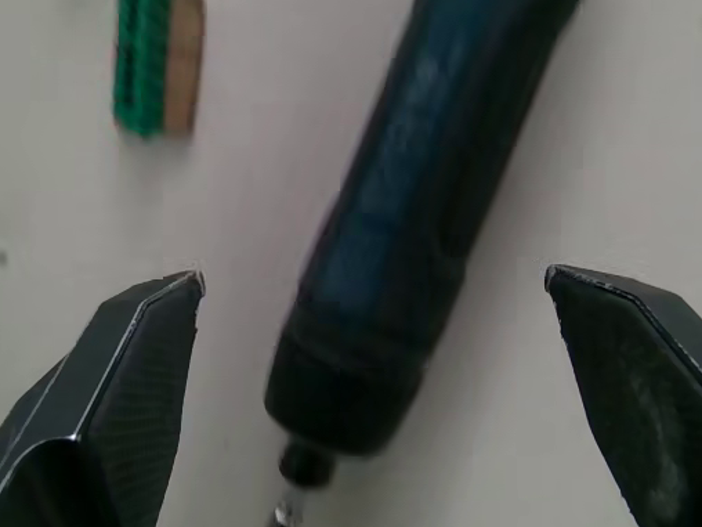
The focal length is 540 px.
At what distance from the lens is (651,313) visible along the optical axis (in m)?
0.074

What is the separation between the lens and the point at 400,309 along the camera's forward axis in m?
0.120

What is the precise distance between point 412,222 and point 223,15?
95 mm

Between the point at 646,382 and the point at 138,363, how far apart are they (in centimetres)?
6.8

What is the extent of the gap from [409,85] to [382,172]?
0.066 ft

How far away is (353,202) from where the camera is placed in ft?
0.402

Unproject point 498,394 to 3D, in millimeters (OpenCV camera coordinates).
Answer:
(37, 33, 139)

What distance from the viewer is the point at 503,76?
11.5cm

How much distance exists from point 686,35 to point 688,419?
10.7 centimetres

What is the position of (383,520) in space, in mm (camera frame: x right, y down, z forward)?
(9, 73, 155)

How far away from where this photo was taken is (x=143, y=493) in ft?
0.234

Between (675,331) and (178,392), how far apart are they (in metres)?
0.076

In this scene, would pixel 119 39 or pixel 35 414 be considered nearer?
pixel 35 414

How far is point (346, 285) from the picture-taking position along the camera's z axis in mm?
121

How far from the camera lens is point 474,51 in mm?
114

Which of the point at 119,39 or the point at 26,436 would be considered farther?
the point at 119,39

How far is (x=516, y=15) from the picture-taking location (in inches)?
4.47

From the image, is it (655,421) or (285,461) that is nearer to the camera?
(655,421)

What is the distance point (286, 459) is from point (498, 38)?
11.0 cm

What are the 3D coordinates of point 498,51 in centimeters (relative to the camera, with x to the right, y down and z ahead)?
(3.1, -4.5, 11.4)

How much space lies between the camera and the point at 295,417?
12.7 cm
